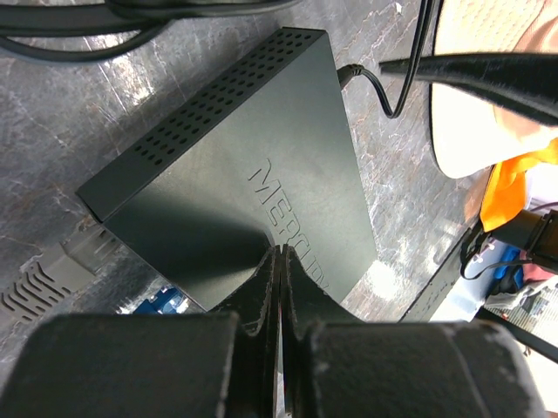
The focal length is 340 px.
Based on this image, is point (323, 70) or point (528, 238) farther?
point (528, 238)

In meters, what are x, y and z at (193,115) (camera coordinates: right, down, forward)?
(-0.030, -0.032, 0.113)

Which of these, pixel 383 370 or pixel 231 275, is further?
pixel 231 275

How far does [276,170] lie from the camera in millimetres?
132

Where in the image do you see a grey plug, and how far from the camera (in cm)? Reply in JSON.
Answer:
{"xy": [81, 259], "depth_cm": 10.1}

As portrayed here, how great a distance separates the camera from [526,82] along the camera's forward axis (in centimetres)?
10.4

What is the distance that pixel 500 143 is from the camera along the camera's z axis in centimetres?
31.9

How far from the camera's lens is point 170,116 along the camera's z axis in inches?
4.65

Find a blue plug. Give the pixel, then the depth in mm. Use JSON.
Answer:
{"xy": [163, 301], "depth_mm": 133}

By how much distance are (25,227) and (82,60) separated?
0.173ft

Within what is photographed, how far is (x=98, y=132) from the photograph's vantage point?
0.348 feet

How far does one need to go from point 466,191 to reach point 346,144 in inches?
12.85

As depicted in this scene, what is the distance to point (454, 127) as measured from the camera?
284 mm

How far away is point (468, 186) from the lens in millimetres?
421

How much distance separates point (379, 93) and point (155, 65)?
0.11 metres

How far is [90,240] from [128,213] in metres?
0.02

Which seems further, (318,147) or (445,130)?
(445,130)

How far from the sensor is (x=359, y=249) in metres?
0.21

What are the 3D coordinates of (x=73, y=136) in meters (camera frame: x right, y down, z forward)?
(-0.063, -0.022, 0.102)
